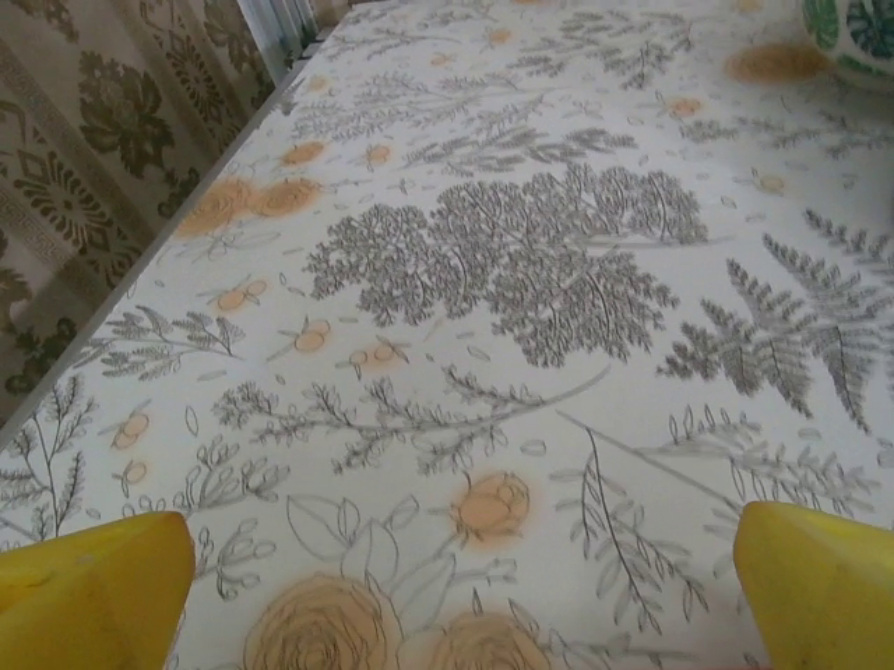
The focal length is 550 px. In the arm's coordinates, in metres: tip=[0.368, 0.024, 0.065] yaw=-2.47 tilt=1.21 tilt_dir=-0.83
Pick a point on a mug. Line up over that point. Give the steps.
Mug: pixel (852, 31)
Spot straight below the gripper: (498, 618)
Offset right in the image ~ 0.151 m
Offset up in the image ~ 0.182 m
Image right, in the arm's axes = (cos(yaw), sin(yaw)) = (cos(-2.47), sin(-2.47)) = (-0.783, -0.622)
Image up, in the arm's axes = (-sin(yaw), cos(yaw)) = (0.622, -0.783)
Move = offset right * image right + offset up * image up = 0.151 * (-0.783, -0.622) + 0.182 * (0.622, -0.783) = (-0.005, -0.236) m
New position = tip + move = (0.368, 0.024) + (-0.005, -0.236) = (0.363, -0.212) m
Length of the move = sqrt((-0.005)**2 + (-0.236)**2) = 0.236 m
Lined up before the move (within 0.02 m)? 0.236 >= 0.02, so no
